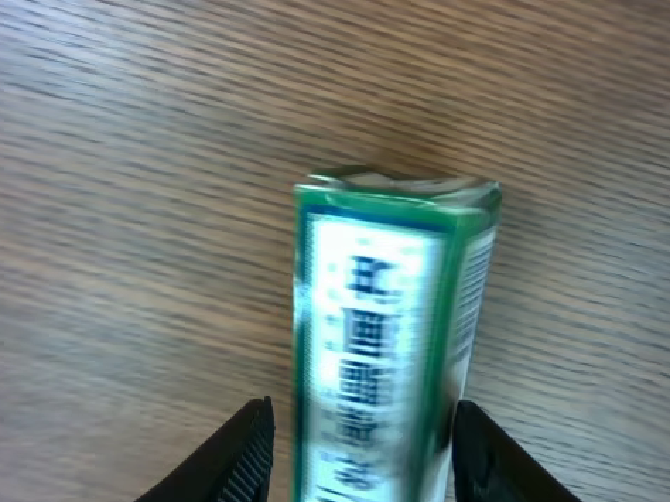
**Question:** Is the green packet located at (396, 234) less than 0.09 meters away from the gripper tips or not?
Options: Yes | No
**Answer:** Yes

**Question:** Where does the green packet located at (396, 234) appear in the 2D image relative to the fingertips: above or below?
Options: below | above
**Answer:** above

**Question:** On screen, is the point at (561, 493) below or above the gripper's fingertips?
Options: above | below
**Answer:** below

